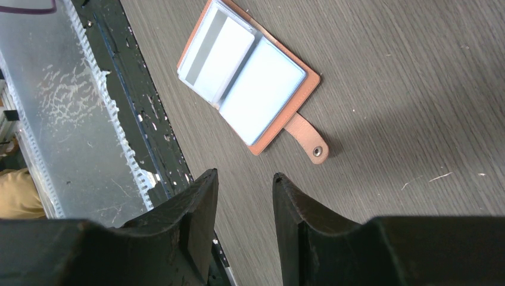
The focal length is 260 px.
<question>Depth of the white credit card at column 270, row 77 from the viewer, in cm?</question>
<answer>25.3 centimeters.</answer>
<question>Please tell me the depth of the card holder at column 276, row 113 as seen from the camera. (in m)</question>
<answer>0.255 meters.</answer>
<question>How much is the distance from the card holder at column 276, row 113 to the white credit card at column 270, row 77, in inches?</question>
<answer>1.4 inches.</answer>
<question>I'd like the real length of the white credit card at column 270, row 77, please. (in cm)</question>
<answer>9.4 centimeters.</answer>
